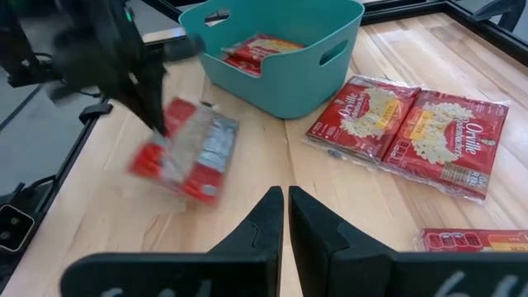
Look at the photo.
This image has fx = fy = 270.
Relative to the gripper in the camera image, which side does the packet seen at (442,151) occupy, right or left?
right
If the packet seen at (442,151) were shoved to the right across the picture, would it head toward the edge or the middle?
the edge
